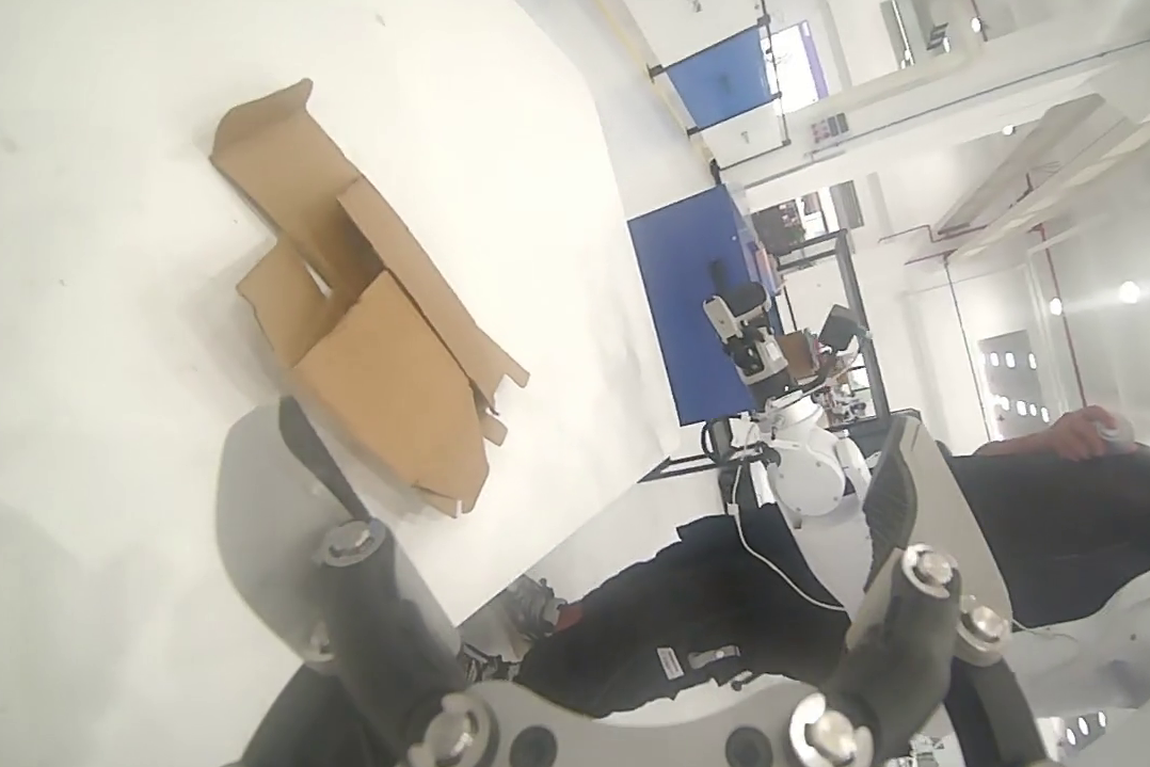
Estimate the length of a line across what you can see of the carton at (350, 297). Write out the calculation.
Real span ~ 22.7 cm
Opposite edges: (220, 123), (485, 479)
Span in the image = sqrt((485 - 220)**2 + (479 - 123)**2) = 444 px
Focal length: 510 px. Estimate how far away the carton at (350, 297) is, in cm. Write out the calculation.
Distance from the camera = focal length * real span / span in the image = 510 * 22.7 / 444 = 26.1 cm
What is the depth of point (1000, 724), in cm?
7.1
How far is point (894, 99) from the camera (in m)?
5.374
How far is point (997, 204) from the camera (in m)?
6.667
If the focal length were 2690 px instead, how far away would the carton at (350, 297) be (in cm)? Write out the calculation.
Distance from the camera = focal length * real span / span in the image = 2690 * 22.7 / 444 = 137.5 cm
